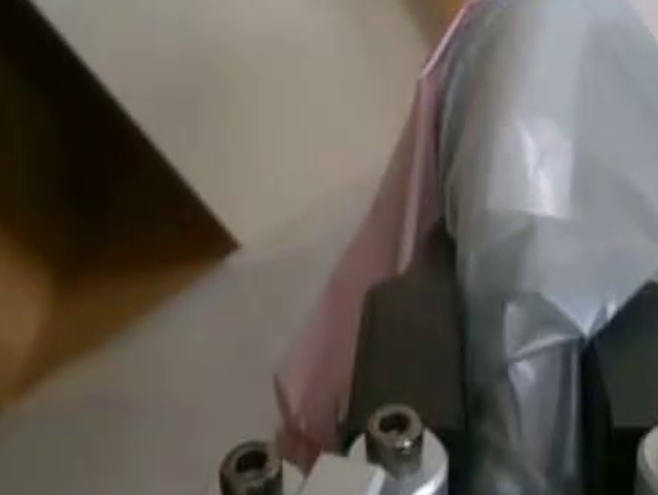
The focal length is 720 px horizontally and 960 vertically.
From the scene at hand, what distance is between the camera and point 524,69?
0.114 m

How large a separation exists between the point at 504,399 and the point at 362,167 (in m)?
0.234

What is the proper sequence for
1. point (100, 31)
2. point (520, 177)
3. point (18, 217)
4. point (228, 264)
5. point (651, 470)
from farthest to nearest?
point (18, 217), point (228, 264), point (100, 31), point (520, 177), point (651, 470)

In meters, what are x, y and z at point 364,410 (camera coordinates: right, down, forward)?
(0.005, 0.017, 0.101)

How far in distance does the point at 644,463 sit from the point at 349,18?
222mm

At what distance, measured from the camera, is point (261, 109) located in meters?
0.322

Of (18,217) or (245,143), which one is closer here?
(245,143)

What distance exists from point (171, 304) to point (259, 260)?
80 millimetres

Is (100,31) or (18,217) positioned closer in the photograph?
(100,31)

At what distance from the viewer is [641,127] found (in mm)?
122

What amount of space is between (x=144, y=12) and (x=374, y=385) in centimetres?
23.1

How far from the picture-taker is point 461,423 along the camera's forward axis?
9.6 centimetres

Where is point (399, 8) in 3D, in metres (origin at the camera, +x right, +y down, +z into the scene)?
(0.028, -0.070, 0.279)

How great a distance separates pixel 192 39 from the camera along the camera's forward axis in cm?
30.7

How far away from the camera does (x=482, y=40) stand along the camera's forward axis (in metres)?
0.123

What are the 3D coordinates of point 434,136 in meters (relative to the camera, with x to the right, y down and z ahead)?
(0.020, -0.015, 0.130)

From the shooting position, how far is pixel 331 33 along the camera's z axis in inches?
11.54

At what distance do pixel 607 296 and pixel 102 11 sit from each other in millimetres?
251

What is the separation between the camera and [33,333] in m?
0.538

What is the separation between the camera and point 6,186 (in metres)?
0.554

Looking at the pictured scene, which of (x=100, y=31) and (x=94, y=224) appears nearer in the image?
(x=100, y=31)

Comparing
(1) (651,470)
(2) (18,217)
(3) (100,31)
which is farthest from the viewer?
(2) (18,217)
